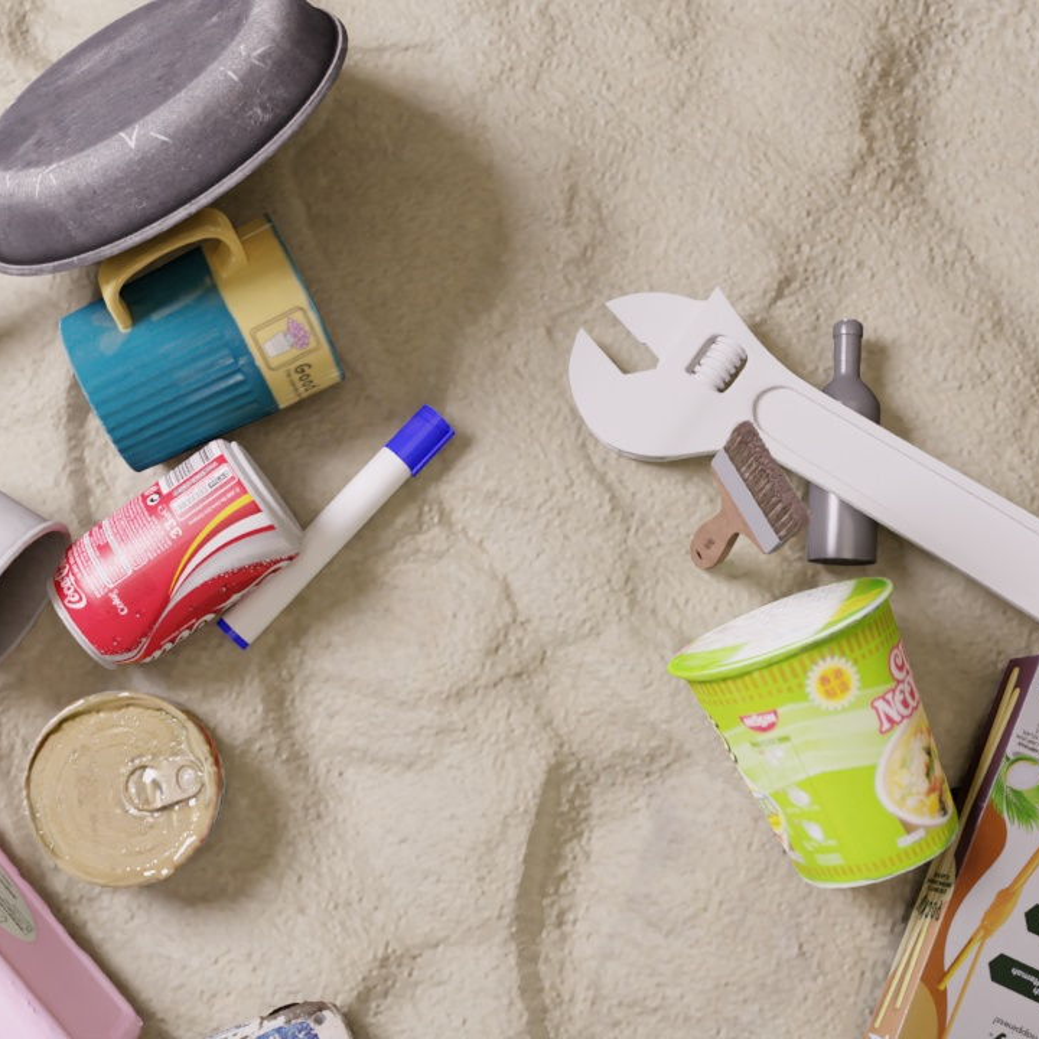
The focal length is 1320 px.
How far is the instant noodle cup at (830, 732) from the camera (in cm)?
56.7
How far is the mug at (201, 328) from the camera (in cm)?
58.7
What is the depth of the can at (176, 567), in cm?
59.3
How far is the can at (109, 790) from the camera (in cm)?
59.4
